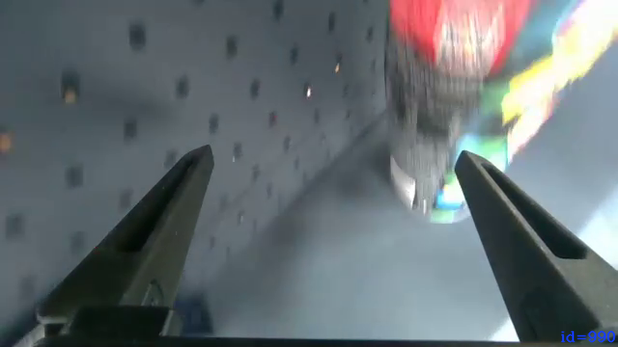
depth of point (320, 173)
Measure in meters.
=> 0.242
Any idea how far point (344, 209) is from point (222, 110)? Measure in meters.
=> 0.121
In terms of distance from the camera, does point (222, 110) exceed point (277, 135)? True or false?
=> False
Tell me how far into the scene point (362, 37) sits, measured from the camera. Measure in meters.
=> 0.176
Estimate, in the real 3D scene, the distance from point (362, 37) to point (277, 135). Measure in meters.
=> 0.073
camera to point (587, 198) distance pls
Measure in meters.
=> 0.207
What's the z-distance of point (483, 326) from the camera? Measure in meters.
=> 0.180
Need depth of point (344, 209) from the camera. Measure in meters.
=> 0.226
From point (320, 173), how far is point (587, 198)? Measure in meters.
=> 0.180
